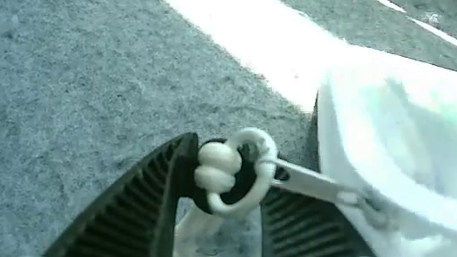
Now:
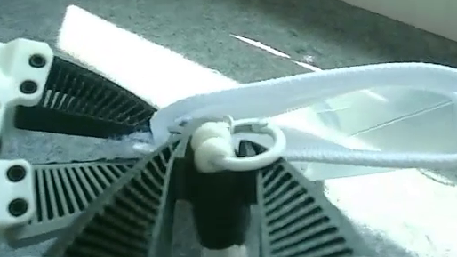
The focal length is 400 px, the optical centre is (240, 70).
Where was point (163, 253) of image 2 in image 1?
on the gripper
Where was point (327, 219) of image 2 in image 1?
on the gripper
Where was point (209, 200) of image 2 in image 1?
moved
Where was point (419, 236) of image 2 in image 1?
out of view
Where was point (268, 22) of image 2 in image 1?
out of view
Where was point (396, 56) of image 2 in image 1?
out of view
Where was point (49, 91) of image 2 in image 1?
moved
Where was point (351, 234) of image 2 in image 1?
on the gripper
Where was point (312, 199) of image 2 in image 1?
on the gripper
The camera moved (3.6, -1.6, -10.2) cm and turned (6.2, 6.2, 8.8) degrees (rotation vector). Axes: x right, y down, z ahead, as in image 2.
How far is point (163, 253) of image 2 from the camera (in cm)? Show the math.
Same point in image 1: it moves with the camera, so can't triangulate
Depth ≈ 9.0 cm
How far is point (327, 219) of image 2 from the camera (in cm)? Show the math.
Same point in image 1: it moves with the camera, so can't triangulate
Depth ≈ 9.1 cm
